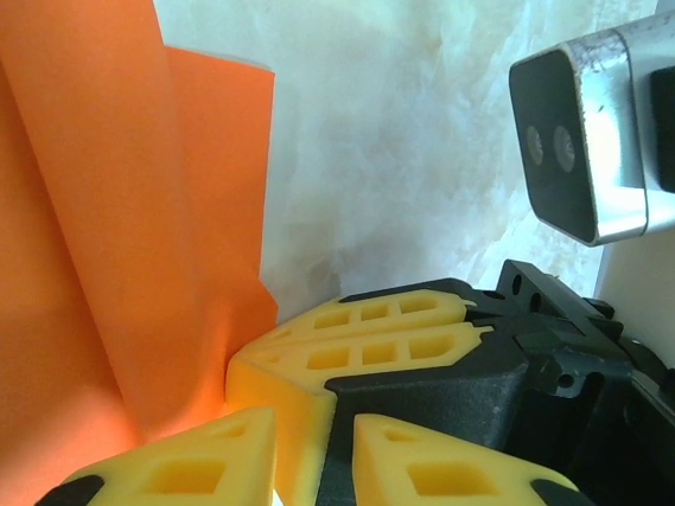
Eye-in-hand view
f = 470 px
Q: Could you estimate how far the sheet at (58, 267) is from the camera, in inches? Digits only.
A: 3.3
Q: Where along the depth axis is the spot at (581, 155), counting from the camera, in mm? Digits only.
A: 91
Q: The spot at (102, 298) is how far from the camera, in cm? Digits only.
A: 8.6
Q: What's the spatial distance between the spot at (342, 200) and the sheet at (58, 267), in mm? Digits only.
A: 82
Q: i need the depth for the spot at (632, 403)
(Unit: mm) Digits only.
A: 89
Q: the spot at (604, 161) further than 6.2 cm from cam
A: Yes.
